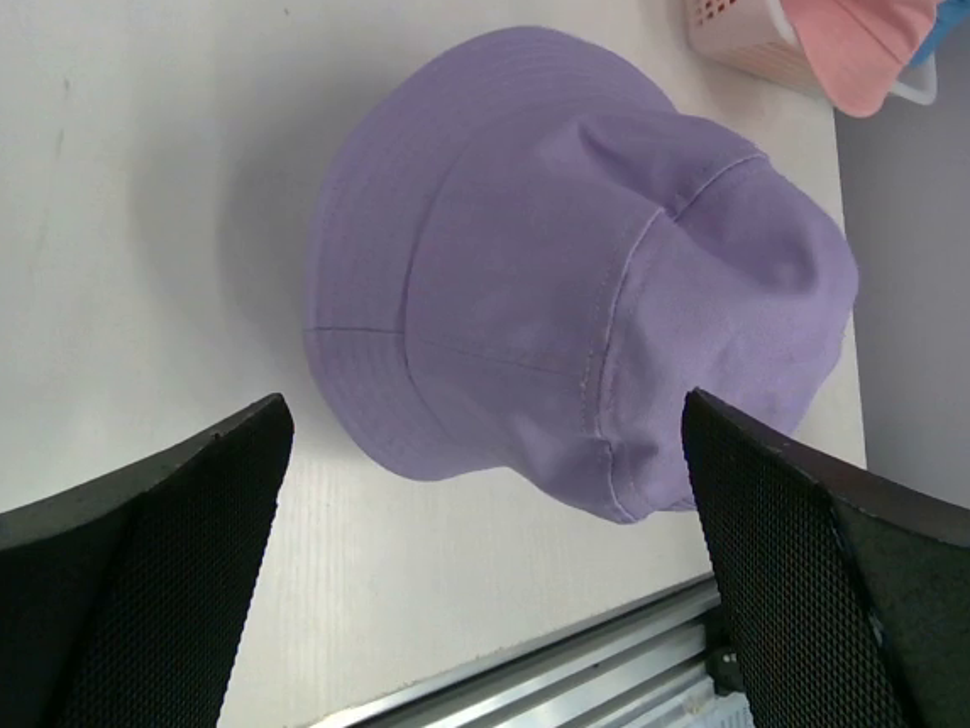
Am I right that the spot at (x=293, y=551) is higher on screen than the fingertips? No
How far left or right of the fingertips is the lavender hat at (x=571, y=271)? Right: 2.7 cm
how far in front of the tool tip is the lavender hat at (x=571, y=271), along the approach 6.2 cm
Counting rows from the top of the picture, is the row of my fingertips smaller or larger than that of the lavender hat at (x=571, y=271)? Larger
